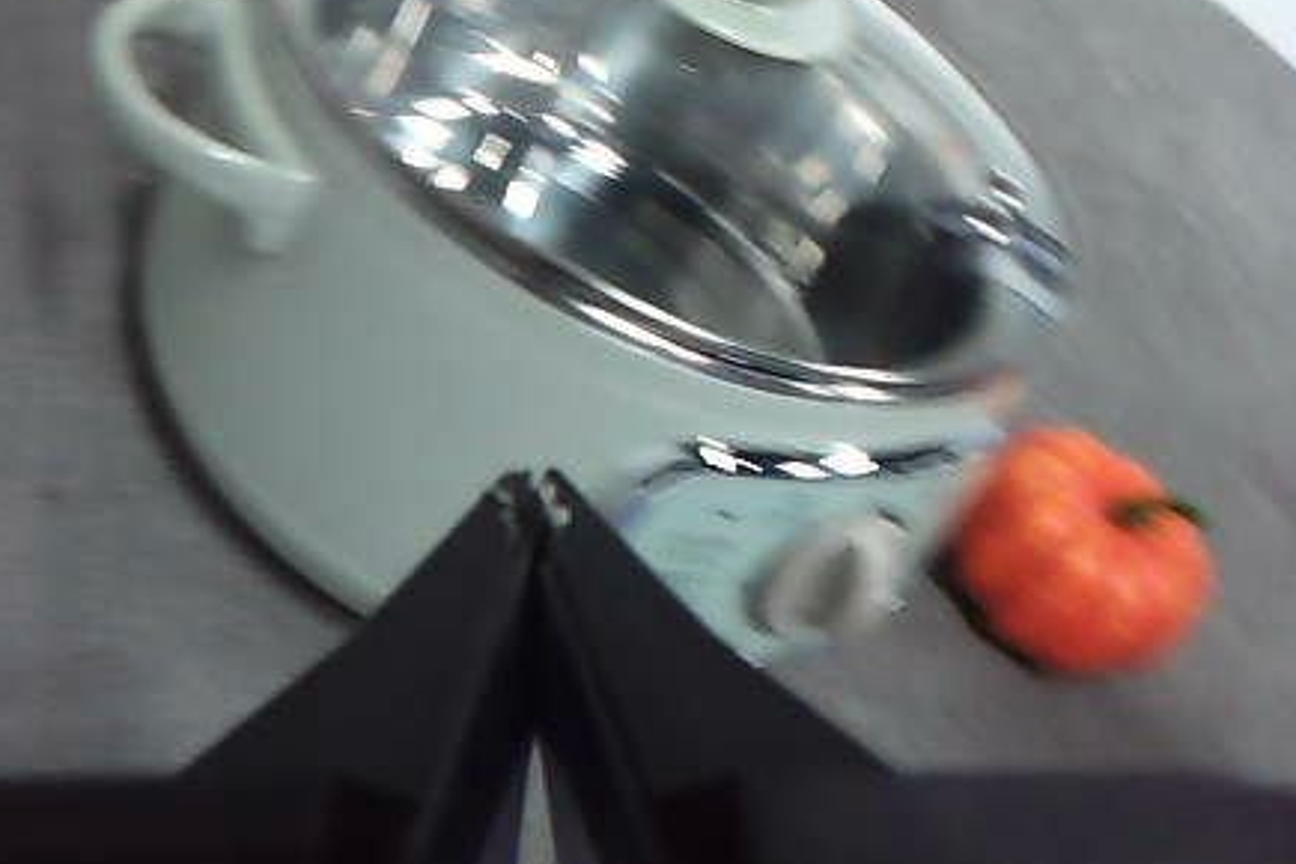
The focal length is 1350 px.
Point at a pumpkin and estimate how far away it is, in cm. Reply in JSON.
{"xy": [1080, 552], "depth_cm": 43.2}
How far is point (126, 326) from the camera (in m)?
0.413
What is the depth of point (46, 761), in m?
0.306
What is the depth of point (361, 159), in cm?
29.0
